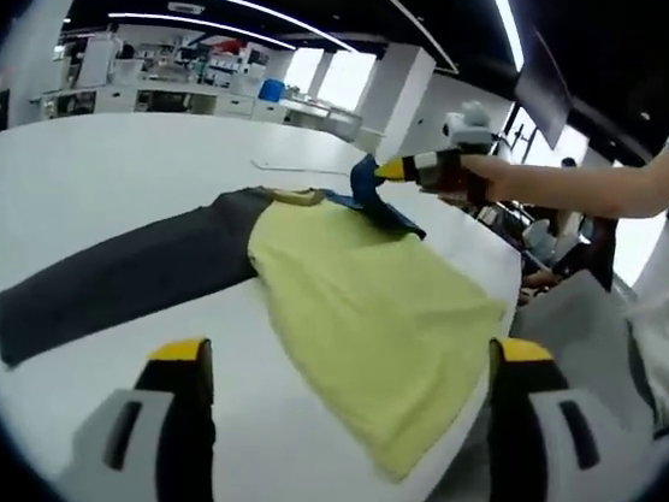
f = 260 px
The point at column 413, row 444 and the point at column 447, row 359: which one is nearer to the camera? It's the point at column 413, row 444.
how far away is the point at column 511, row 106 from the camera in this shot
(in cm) Close to 344.3 cm.
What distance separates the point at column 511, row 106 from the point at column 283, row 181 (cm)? Around 531.4 cm.
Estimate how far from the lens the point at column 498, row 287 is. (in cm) It's roughly 45.8 cm from the lens.
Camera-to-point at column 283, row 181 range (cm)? Approximately 51.8 cm.
